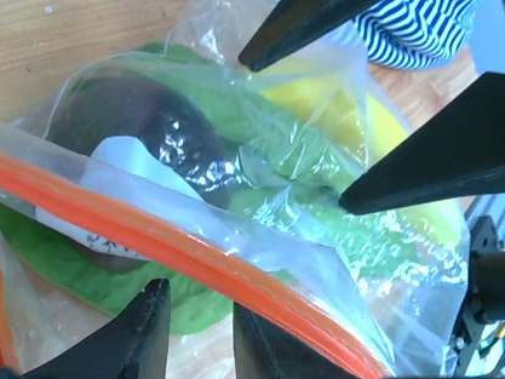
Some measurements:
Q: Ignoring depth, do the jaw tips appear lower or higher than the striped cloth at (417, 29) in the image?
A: lower
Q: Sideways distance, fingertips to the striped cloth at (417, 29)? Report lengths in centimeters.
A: right 16.6 cm
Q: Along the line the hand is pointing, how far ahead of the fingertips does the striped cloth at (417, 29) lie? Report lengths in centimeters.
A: 28.9 cm
